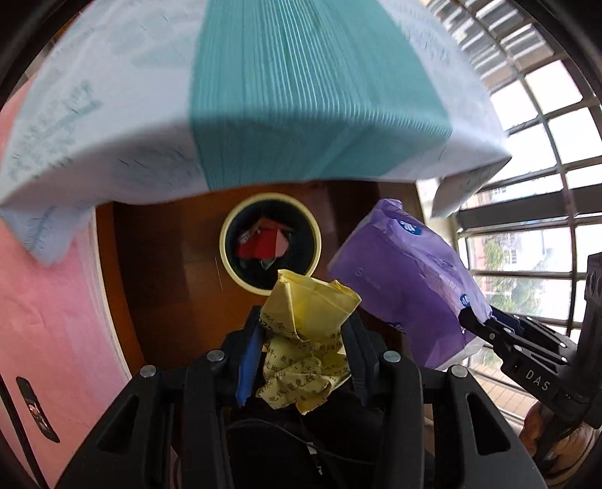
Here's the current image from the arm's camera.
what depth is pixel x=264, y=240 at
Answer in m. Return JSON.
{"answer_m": 0.660}
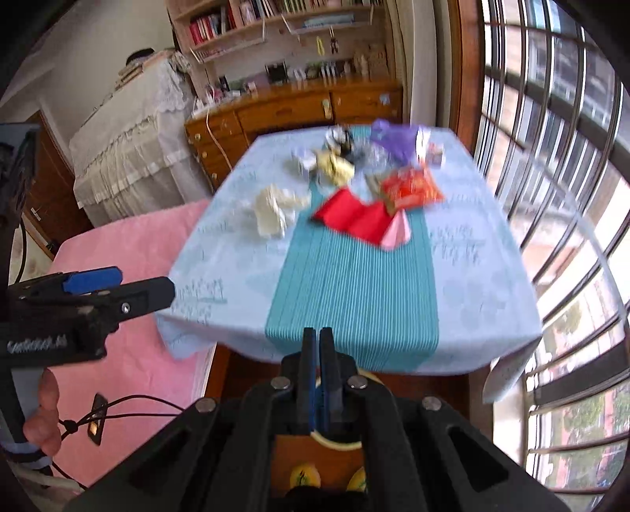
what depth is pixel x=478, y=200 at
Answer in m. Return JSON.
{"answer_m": 0.389}
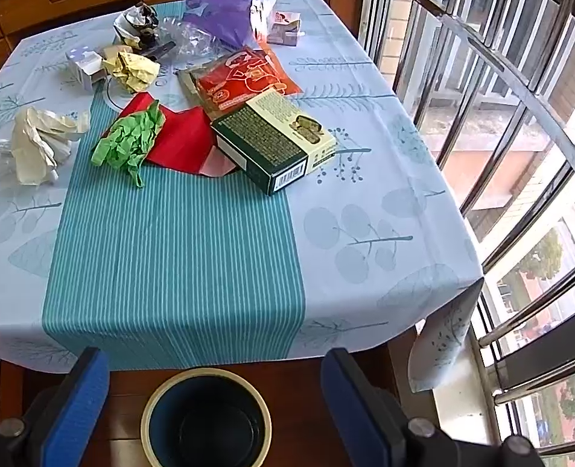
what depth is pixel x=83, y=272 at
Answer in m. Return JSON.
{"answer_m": 0.289}
